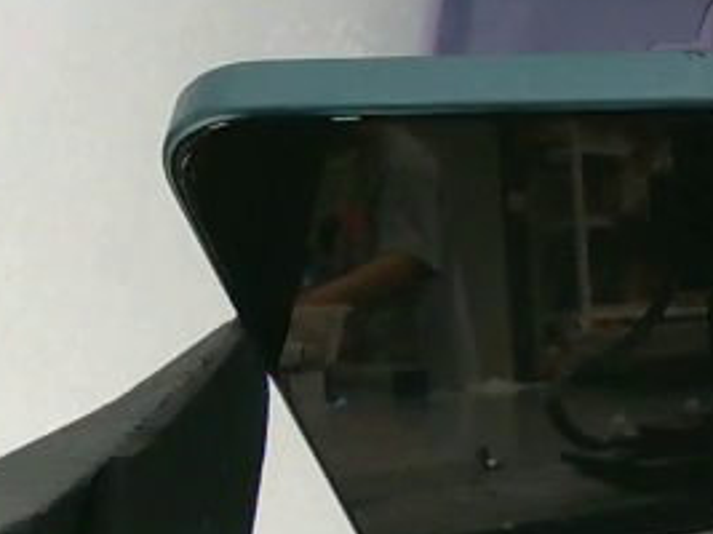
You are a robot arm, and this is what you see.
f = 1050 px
depth of the surface at <465, 388>
(in millimetres) Leave out the unit.

148

Depth estimate for the phone located at <506, 289>, please. (in millimetres) Leave out the unit.

127

What distance separates the phone located at <506, 289> from the surface at <86, 324> (millimetres)? Leave out the unit.

130

